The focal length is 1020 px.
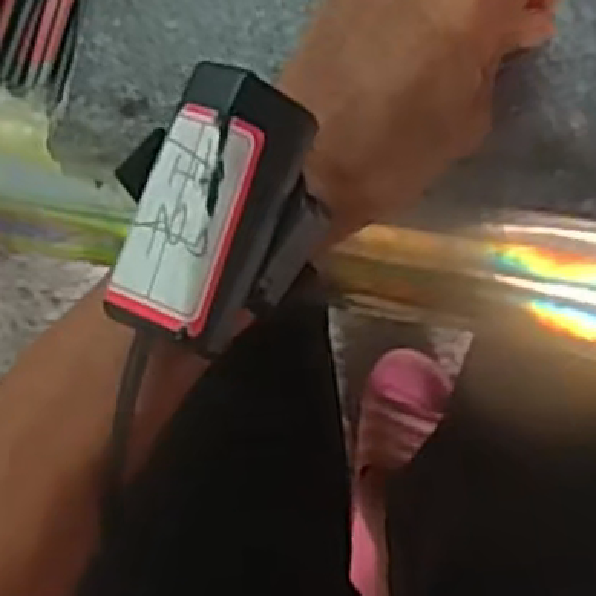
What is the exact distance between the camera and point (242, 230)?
0.26 metres

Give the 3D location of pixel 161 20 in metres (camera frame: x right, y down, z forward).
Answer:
(-0.051, -0.103, 0.371)

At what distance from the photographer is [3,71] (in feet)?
1.35

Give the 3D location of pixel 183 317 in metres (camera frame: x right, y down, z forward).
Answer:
(-0.028, 0.005, 0.250)

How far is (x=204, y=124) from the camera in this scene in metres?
0.25

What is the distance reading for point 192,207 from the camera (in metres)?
0.25

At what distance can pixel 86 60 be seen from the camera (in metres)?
0.37

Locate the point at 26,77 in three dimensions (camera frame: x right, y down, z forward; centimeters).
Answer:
(-11.4, -9.3, 41.4)

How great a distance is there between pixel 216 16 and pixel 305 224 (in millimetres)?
135

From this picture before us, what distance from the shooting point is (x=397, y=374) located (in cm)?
96.3

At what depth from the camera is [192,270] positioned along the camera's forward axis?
0.25 meters

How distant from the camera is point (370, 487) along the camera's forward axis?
0.91 metres

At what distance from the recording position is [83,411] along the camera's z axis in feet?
0.90
